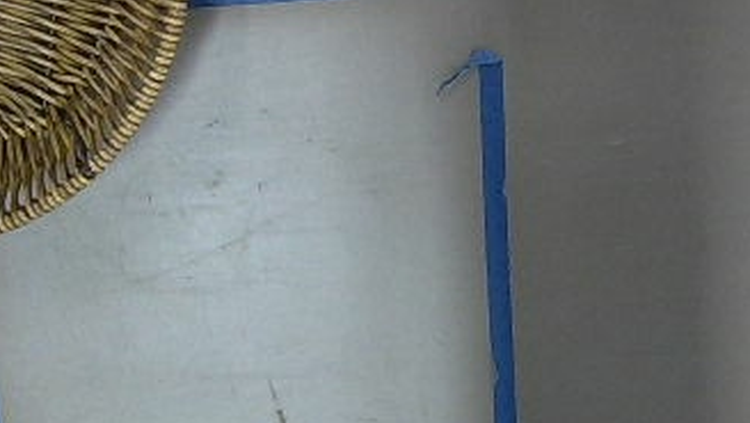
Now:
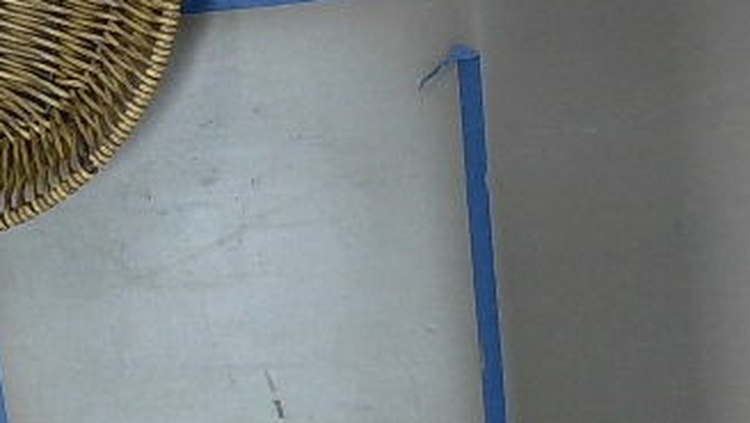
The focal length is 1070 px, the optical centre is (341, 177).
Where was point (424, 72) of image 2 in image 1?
[443, 75]
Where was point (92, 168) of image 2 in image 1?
[91, 173]
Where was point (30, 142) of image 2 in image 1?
[25, 140]
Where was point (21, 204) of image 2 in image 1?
[15, 208]
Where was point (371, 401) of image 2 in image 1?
[377, 413]
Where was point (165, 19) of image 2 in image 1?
[171, 18]
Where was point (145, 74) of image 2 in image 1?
[148, 76]
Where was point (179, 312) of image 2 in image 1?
[179, 317]
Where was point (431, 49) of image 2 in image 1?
[451, 52]
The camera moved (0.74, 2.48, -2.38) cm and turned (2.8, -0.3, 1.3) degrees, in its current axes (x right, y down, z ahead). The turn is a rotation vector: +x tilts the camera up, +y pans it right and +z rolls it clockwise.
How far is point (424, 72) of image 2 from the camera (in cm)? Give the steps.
Same point in image 1: (443, 75)
Lens distortion: small
Corrected for the turn = (443, 75) rotated by (-2.8, 0.3, -1.3) degrees = (447, 125)
Disparity in y = 125 - 72 = 53 px
Pixels from centre = 125 - 177 = -52 px
Depth = (focal length * move down - pixels from centre * move ahead) / disparity = (1070 * 2.48 - (-52) * (-2.38)) / 53 = (2653.6 - 123.76) / 53 = 2529.84 / 53 = 47.7 cm
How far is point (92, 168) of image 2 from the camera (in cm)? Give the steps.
Same point in image 1: (91, 173)
Lens distortion: small
Corrected for the turn = (91, 173) rotated by (-2.8, 0.3, -1.3) degrees = (97, 231)
Disparity in y = 231 - 168 = 63 px
Pixels from centre = 231 - 177 = 54 px
Depth = (focal length * move down - pixels from centre * move ahead) / disparity = (1070 * 2.48 - 54 * (-2.38)) / 63 = (2653.6 - (-128.52)) / 63 = 2782.12 / 63 = 44.2 cm
